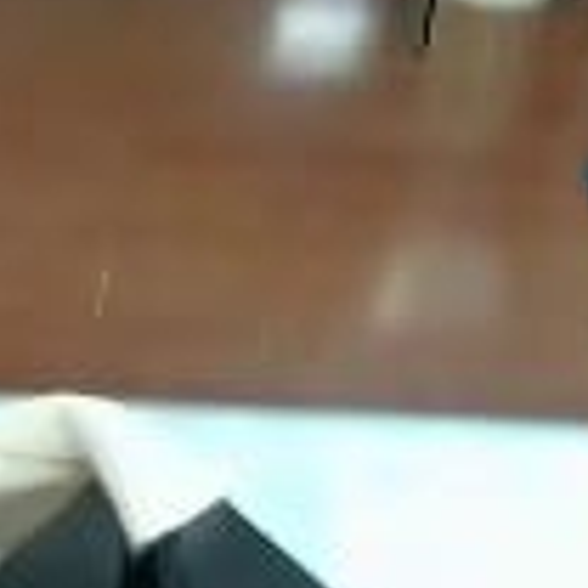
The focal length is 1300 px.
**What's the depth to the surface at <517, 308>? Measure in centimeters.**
~84.1 cm

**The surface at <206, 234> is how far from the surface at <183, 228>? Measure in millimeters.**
~16 mm

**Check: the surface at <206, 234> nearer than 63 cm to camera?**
nope

